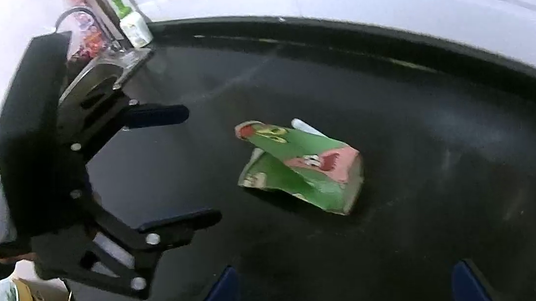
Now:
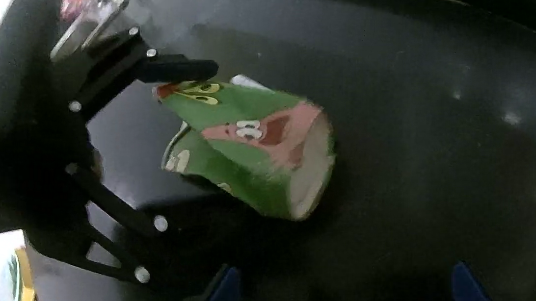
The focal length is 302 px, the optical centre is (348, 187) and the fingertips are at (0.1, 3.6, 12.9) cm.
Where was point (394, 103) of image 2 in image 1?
[402, 143]
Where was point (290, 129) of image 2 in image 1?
[339, 161]
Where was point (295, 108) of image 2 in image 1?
[341, 148]
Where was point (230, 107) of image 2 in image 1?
[296, 145]
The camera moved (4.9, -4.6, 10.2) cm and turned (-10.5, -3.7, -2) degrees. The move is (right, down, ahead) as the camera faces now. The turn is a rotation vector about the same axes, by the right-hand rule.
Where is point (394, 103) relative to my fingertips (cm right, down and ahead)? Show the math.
In image 1: (402, 143)
Lens distortion: small
With the camera's turn undone = (402, 143) rotated by (10.5, 3.7, 2) degrees = (428, 86)
Parallax in x = 428 - 394 = 34 px
Pixels from centre = 428 - 348 = 80 px
Depth = (focal length × move right - pixels from centre × move ahead) / parallax = (302 × 4.9 - 80 × 10.2) / 34 = (1479.8 - 816) / 34 = 663.8 / 34 = 19.5 cm
Right of the camera ≈ 3.1 cm
Down from the camera ≈ -5.6 cm
Offset = (right, down, depth) - fingertips = (3.1, -5.6, 19.5) - (0.1, 3.6, 12.9) = (3.0, -9.2, 6.6) cm
Would the fingertips close on that exact spot? no
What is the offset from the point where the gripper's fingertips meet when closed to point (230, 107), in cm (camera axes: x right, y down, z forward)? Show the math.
In image 1: (296, 145)
Lens distortion: too large to triangulate
Depth by eye ≈ 15.8 cm
Right of the camera ≈ -6.7 cm
Down from the camera ≈ -4.6 cm
Offset = (right, down, depth) - fingertips = (-6.7, -4.6, 15.8) - (0.1, 3.6, 12.9) = (-6.8, -8.2, 2.9) cm
Would the fingertips close on that exact spot? no
